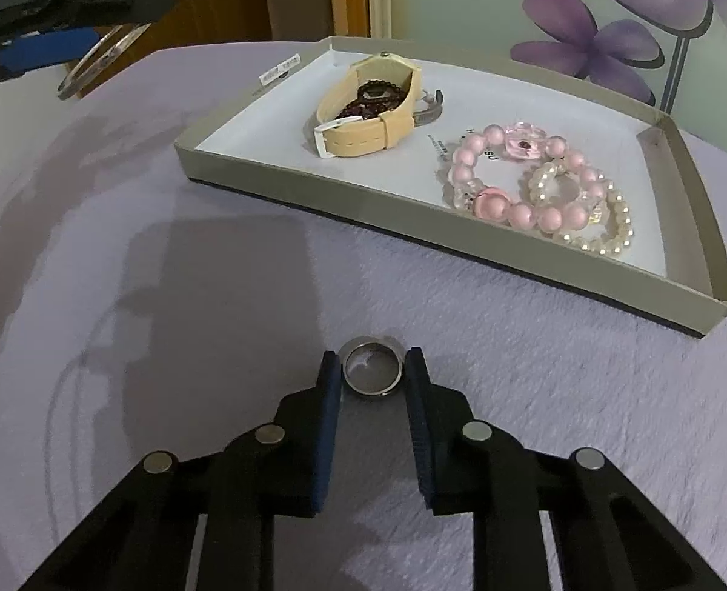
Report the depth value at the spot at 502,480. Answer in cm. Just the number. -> 6.4
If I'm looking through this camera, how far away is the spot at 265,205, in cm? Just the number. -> 17.0
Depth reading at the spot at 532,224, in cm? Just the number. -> 14.3
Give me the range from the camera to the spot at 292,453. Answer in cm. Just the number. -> 7.7
